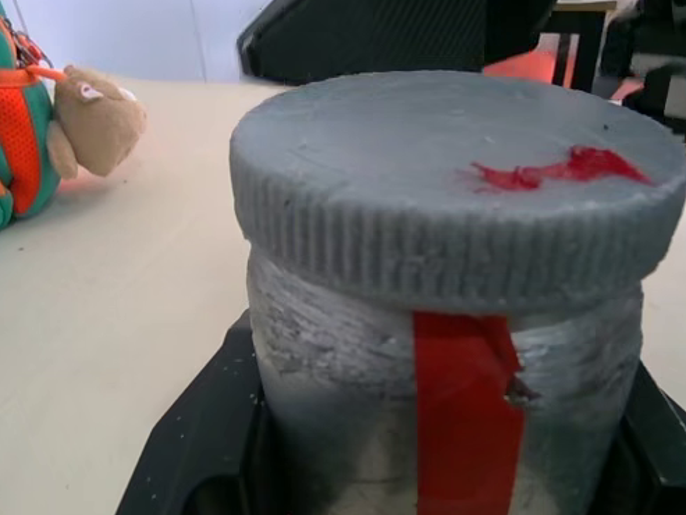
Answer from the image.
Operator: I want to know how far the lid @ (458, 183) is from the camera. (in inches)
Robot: 2.1 in
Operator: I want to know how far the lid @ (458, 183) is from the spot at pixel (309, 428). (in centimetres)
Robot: 3.1 cm
